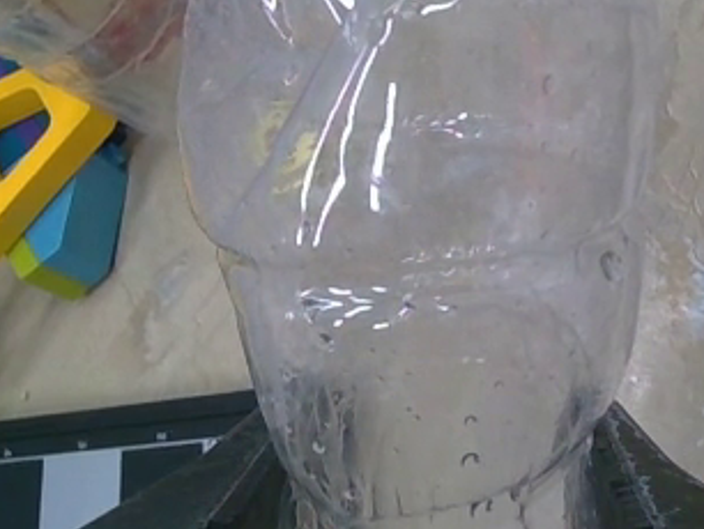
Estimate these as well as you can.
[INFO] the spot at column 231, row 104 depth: 3.5 inches
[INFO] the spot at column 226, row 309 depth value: 14.3 inches
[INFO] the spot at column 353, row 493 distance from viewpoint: 3.6 inches
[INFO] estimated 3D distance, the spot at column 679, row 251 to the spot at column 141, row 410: 7.9 inches
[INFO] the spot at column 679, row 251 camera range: 11.3 inches
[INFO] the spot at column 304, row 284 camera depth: 3.4 inches
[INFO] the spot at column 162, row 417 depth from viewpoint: 13.4 inches
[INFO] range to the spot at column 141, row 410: 13.6 inches
